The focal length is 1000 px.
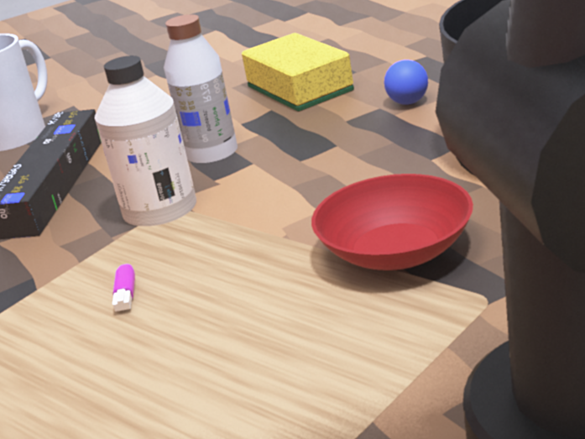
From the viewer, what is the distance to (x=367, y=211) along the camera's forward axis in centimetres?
77.4

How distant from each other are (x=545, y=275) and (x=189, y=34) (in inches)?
20.26

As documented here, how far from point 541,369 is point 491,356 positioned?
0.077m

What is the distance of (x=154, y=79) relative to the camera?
3.802ft

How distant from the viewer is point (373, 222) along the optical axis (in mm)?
771

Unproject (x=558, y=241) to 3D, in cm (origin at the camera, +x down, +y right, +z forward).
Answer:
(0.9, 11.0, 40.9)

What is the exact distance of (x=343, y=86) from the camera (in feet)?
3.350

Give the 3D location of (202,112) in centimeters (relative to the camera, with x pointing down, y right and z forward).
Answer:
(-9.8, -8.2, 91.0)

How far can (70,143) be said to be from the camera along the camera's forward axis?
3.080ft

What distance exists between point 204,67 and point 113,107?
0.401 feet

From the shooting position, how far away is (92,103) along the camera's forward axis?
1122 millimetres

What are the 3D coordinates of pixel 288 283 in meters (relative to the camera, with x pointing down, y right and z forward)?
(0.047, -0.003, 0.727)

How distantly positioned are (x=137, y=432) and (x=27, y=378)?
0.112 m

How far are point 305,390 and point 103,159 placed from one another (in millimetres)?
443

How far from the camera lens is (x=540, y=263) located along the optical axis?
0.454 metres

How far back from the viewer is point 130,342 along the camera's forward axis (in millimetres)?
694

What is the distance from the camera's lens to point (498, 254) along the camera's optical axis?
0.715 meters
